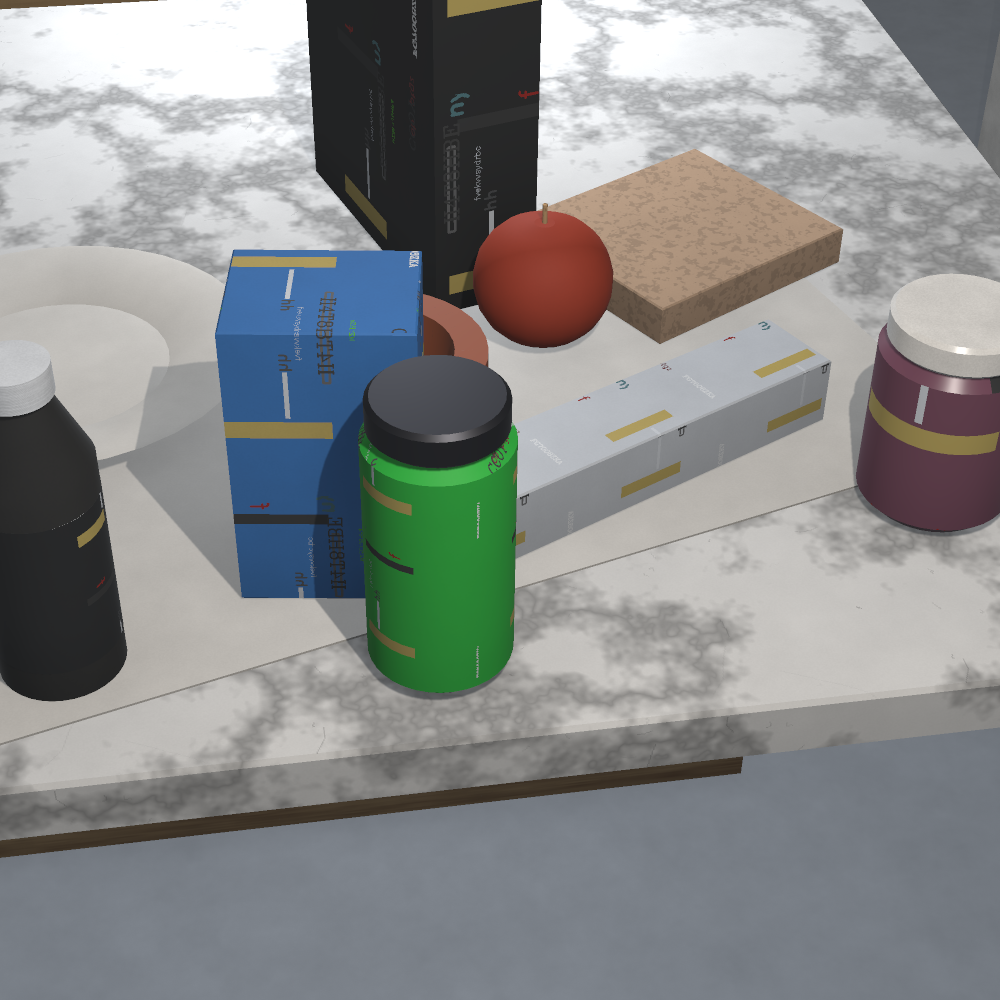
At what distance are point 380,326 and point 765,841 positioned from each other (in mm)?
1206

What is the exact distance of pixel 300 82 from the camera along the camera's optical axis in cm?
117.0

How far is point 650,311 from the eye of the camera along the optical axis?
93.0cm

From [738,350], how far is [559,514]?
0.13 m

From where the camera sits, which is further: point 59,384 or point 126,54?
point 126,54

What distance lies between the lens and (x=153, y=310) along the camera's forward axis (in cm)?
94.3

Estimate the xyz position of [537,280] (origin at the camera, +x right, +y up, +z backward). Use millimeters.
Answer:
(18, 107, -887)

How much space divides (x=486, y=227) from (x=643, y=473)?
18.5 cm

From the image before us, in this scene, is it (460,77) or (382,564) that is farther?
(460,77)

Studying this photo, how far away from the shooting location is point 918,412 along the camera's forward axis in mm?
778

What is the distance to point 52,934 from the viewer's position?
1.70 meters

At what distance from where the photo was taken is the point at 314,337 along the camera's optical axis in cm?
69.6

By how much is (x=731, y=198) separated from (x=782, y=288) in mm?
66

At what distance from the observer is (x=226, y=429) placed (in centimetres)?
72.3

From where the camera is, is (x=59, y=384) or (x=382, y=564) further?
(x=59, y=384)

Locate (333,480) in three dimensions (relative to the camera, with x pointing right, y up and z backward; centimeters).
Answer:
(-6.7, 0.8, -73.9)

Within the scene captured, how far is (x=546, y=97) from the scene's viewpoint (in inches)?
45.55
